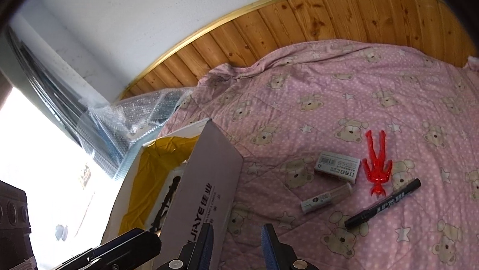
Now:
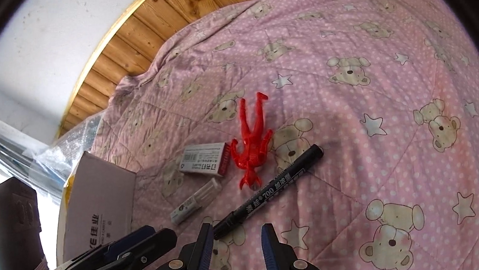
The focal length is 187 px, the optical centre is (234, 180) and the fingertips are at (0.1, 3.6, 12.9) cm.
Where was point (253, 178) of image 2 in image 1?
[380, 190]
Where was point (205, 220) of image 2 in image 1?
[335, 213]
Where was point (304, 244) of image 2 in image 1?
[407, 238]
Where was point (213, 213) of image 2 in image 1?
[344, 209]
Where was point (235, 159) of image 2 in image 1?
[368, 173]
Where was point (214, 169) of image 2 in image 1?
[352, 176]
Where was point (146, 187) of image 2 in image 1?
[261, 174]
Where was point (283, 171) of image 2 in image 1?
[399, 190]
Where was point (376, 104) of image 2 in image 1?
[447, 163]
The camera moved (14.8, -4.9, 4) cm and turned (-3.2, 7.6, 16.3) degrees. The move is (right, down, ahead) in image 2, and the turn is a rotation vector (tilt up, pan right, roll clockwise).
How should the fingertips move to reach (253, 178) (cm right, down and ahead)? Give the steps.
Match in image 1: (380, 190)
Lens distortion: too large to triangulate
Estimated depth ≈ 17.8 cm
Right of the camera = (x − centre x) × depth ÷ focal length = (253 − 234) × 17.8 ÷ 187 = 1.8 cm
Down from the camera = (y − centre y) × depth ÷ focal length = (178 − 180) × 17.8 ÷ 187 = -0.2 cm
Offset = (right, down, depth) − fingertips = (1.8, -0.2, 17.8) − (0.1, 3.6, 12.9) = (1.7, -3.8, 4.9) cm
Is that point where the fingertips would close? no
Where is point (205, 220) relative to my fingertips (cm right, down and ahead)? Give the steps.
Match in image 1: (335, 213)
Lens distortion: too large to triangulate
Estimated depth ≈ 20.6 cm
Right of the camera = (x − centre x) × depth ÷ focal length = (205 − 234) × 20.6 ÷ 187 = -3.2 cm
Down from the camera = (y − centre y) × depth ÷ focal length = (220 − 180) × 20.6 ÷ 187 = 4.4 cm
Offset = (right, down, depth) − fingertips = (-3.2, 4.4, 20.6) − (0.1, 3.6, 12.9) = (-3.3, 0.8, 7.7) cm
Is that point where the fingertips would close? no
